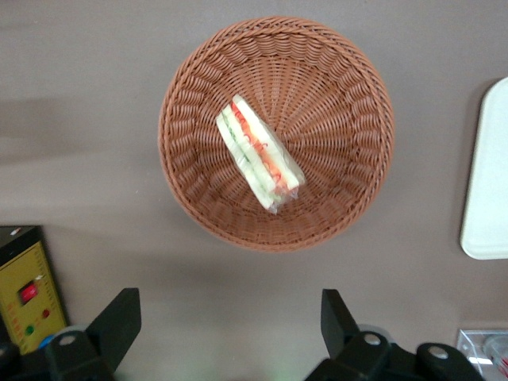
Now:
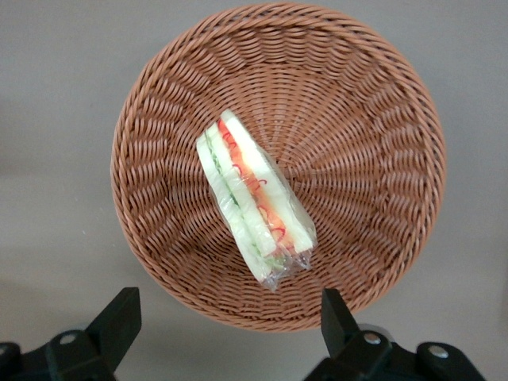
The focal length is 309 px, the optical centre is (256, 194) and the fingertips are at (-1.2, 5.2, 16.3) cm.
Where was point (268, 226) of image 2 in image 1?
[270, 173]
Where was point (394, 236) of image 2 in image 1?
[363, 178]
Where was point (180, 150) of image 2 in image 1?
[204, 125]
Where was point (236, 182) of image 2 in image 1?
[247, 146]
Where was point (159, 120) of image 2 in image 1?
[188, 105]
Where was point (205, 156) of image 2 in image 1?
[224, 129]
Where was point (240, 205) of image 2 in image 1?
[250, 161]
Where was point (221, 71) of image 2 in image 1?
[230, 65]
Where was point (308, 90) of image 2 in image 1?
[295, 75]
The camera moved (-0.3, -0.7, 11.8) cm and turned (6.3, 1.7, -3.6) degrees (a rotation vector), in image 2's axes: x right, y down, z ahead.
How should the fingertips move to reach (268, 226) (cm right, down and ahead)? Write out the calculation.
In image 1: (270, 173)
Lens distortion: small
Without the rotation = (270, 173) rotated by (-6.3, -1.7, 3.6) degrees = (261, 208)
Parallax in y = 208 - 226 = -18 px
Pixels from centre = 208 - 194 = 14 px
Depth = (focal length × move down - pixels from centre × move ahead) / parallax = (309 × (-0.7) - 14 × 11.8) / (-18) = (-216.3 - 165.2) / (-18) = -381.5 / (-18) = 21.2 cm
Right of the camera = (x - centre x) × depth / focal length = (268 - 256) × 21.2 / 309 = 0.8 cm
Down from the camera = (y - centre y) × depth / focal length = (226 - 194) × 21.2 / 309 = 2.2 cm
Offset = (right, down, depth) - fingertips = (0.8, 2.2, 21.2) - (-1.2, 5.2, 16.3) = (2.0, -3.0, 4.9) cm
Is that point where the fingertips would close? no
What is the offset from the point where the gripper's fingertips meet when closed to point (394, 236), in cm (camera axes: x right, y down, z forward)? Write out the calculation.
In image 1: (363, 178)
Lens distortion: small
Without the rotation = (363, 178) rotated by (-6.3, -1.7, 3.6) degrees = (353, 218)
Parallax in x = 353 - 394 = -41 px
Pixels from centre = 353 - 256 = 97 px
Depth = (focal length × move right - pixels from centre × move ahead) / parallax = (309 × (-0.3) - 97 × 11.8) / (-41) = (-92.7 - 1144.6) / (-41) = -1237.3 / (-41) = 30.2 cm
Right of the camera ≈ 13.7 cm
Down from the camera ≈ 4.1 cm
Offset = (right, down, depth) - fingertips = (13.7, 4.1, 30.2) - (-1.2, 5.2, 16.3) = (14.9, -1.1, 13.9) cm
Is that point where the fingertips would close? no
